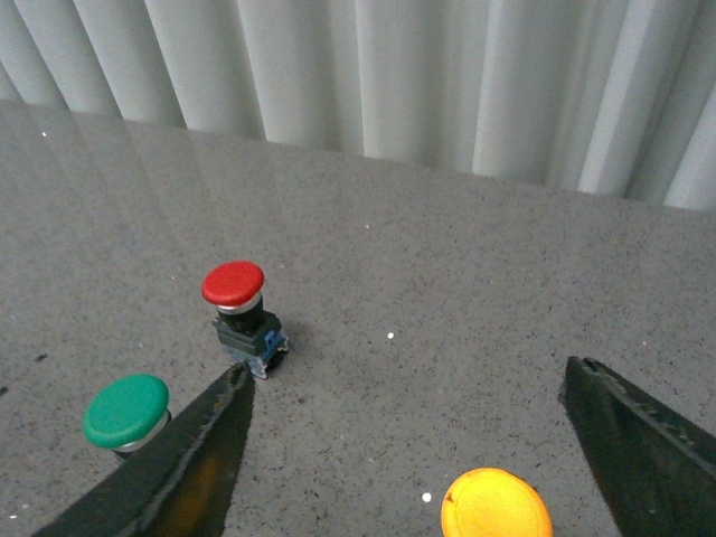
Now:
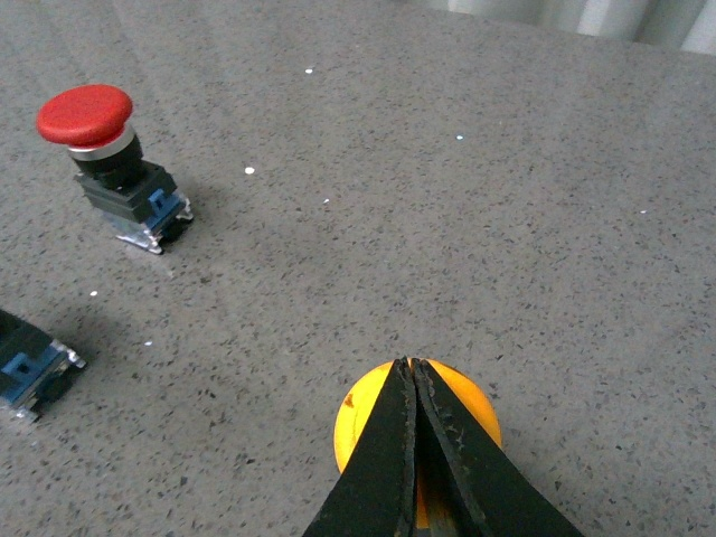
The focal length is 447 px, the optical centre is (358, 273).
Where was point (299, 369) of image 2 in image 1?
[381, 474]
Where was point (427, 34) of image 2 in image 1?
[458, 193]
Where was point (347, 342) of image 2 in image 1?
[417, 452]
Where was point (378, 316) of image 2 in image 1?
[440, 430]
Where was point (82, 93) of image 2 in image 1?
[230, 269]
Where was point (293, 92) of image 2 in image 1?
[356, 244]
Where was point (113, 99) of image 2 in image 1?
[253, 272]
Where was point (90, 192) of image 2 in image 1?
[221, 333]
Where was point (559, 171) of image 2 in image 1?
[574, 309]
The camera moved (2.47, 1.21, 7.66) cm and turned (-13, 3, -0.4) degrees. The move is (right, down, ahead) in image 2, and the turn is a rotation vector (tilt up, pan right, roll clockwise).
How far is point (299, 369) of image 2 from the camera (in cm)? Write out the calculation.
Same point in image 1: (381, 474)
Lens distortion: small
Without the rotation = (381, 474) rotated by (13, -3, 0.4) degrees = (356, 361)
Shift in x = 356 - 299 = 57 px
Pixels from centre = 356 - 358 = -2 px
Depth = (focal length * move right - pixels from centre * move ahead) / shift = (447 * 2.47 - (-2) * 7.66) / 57 = (1104.09 - (-15.32)) / 57 = 1119.41 / 57 = 19.6 cm
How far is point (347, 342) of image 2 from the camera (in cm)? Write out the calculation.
Same point in image 1: (417, 452)
Lens distortion: small
Without the rotation = (417, 452) rotated by (13, -3, 0.4) degrees = (390, 342)
Shift in x = 390 - 347 = 43 px
Pixels from centre = 390 - 358 = 32 px
Depth = (focal length * move right - pixels from centre * move ahead) / shift = (447 * 2.47 - 32 * 7.66) / 43 = (1104.09 - 245.12) / 43 = 858.97 / 43 = 20.0 cm
